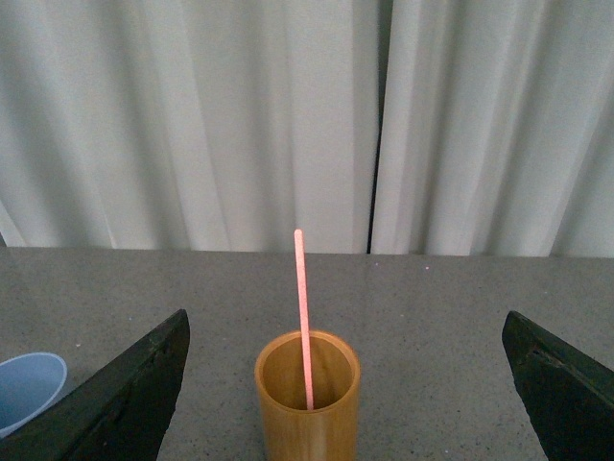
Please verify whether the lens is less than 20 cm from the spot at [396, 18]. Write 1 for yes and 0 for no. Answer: 0
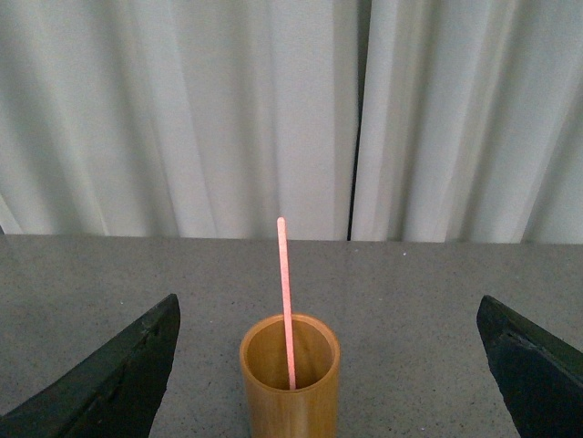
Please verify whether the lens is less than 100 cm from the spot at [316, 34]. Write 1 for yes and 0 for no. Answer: 1
